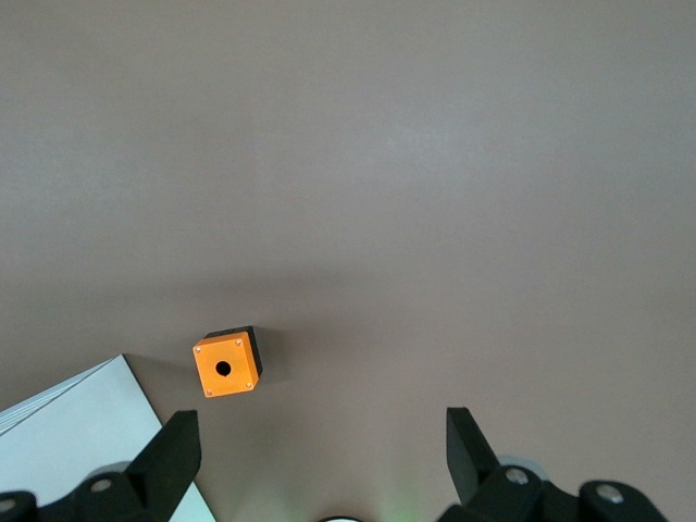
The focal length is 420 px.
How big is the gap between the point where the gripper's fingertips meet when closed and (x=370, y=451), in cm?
56.8

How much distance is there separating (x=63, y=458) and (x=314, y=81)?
1.839 feet

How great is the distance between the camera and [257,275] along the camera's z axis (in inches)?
24.91

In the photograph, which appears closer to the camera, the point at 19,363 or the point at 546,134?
the point at 546,134

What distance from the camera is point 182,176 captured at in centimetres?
61.2

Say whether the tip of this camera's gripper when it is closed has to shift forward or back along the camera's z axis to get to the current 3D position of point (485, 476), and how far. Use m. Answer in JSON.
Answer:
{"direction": "back", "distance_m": 0.051}

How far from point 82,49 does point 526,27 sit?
2.036ft

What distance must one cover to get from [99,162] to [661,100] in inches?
31.79

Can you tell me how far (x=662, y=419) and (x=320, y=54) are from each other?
2.495ft

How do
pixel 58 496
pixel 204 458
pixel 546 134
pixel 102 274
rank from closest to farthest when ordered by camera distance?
pixel 58 496, pixel 546 134, pixel 102 274, pixel 204 458

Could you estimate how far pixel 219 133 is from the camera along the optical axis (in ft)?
1.975

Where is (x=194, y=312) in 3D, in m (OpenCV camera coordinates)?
(-0.239, 0.076, 0.643)

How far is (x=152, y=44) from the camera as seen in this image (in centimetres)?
58.5

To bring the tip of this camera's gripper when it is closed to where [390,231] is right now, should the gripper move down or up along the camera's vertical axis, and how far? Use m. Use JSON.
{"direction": "up", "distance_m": 0.106}

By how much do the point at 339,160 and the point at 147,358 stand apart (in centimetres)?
42.7

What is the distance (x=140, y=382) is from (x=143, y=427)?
0.073m

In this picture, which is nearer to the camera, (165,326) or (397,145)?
(397,145)

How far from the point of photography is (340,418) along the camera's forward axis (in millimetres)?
666

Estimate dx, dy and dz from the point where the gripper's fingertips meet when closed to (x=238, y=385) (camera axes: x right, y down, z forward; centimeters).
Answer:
(-14.7, 11.4, 43.0)

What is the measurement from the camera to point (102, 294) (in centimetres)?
64.1

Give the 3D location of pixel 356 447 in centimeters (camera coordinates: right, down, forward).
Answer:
(0.9, 29.7, 67.3)

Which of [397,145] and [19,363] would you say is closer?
[397,145]

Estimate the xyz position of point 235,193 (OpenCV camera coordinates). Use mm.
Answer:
(-168, -102, 614)

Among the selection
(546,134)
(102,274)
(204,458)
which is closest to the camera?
(546,134)

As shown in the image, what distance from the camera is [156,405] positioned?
666mm

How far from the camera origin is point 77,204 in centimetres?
62.0

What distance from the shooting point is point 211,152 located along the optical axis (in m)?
0.606
